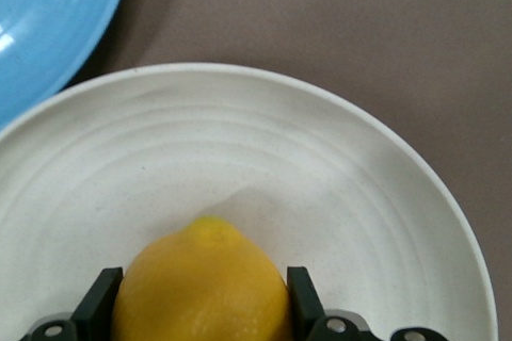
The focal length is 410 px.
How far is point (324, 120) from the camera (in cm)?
14.4
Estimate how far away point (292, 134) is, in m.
0.151
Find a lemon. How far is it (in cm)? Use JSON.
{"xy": [202, 321], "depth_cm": 11.7}
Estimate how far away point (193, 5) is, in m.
0.162
